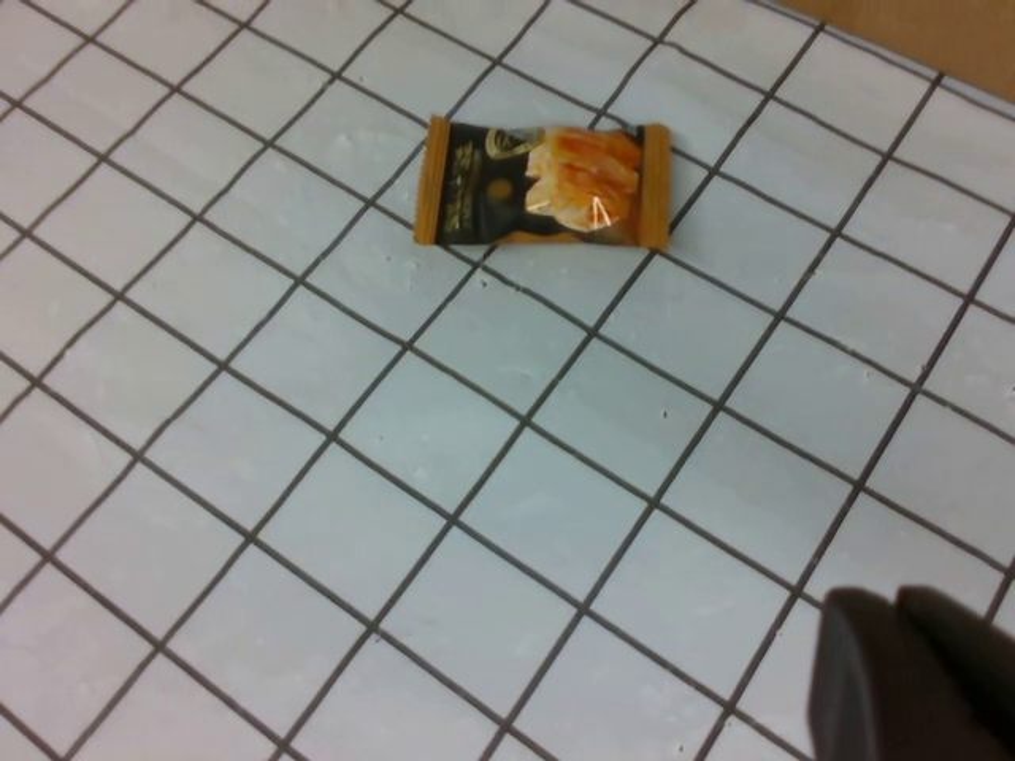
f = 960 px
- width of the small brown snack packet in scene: 4 cm.
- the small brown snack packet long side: 9 cm.
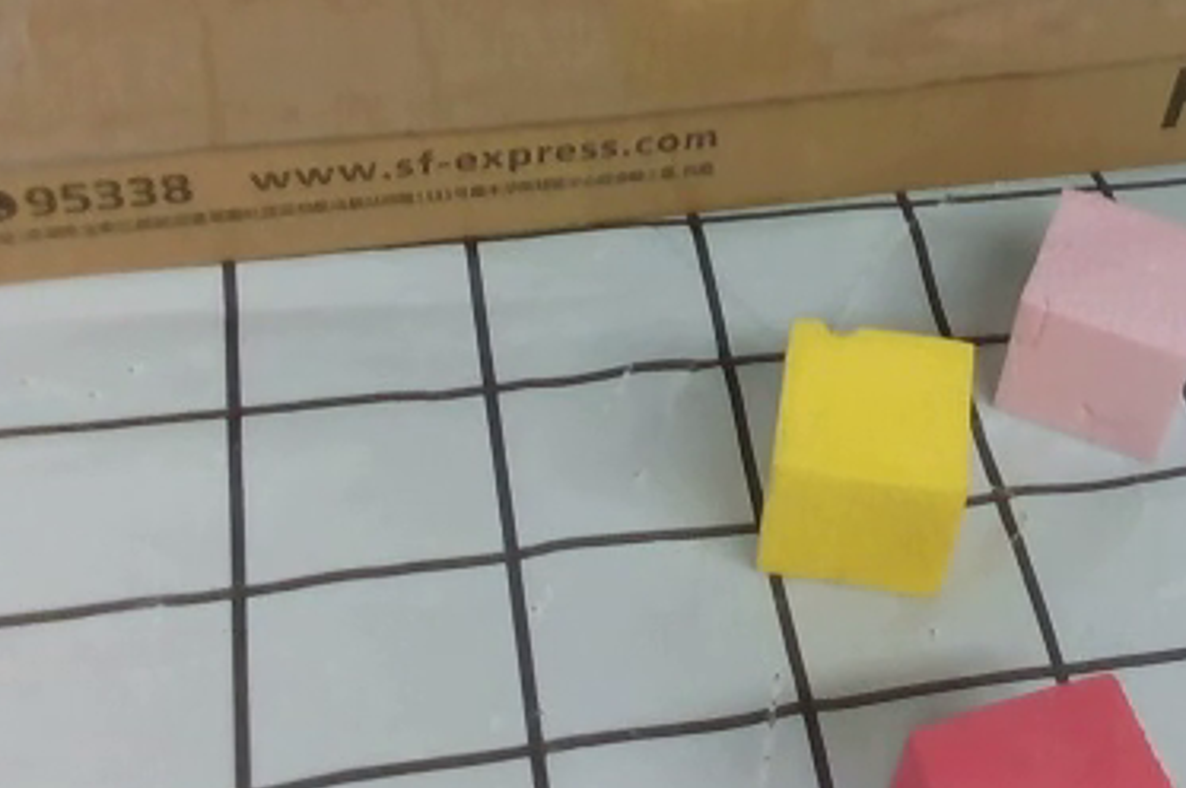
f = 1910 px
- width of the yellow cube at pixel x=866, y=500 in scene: 4 cm.
